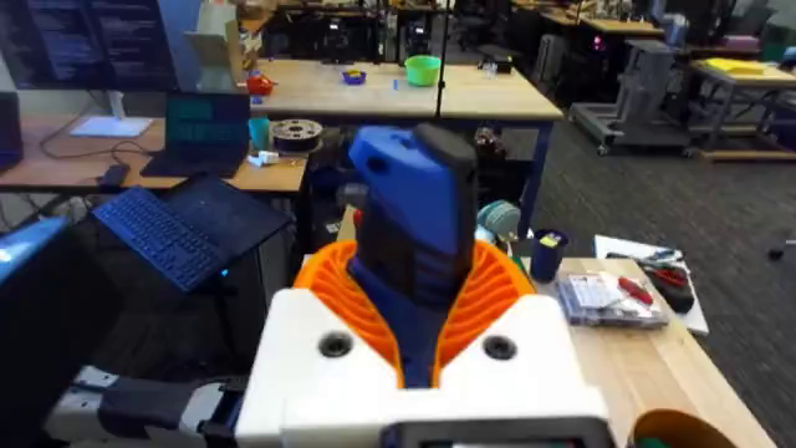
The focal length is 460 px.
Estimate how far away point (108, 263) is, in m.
2.318
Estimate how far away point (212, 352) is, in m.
1.879
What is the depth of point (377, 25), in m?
3.712
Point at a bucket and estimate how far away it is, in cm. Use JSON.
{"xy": [421, 64], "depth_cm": 255.2}
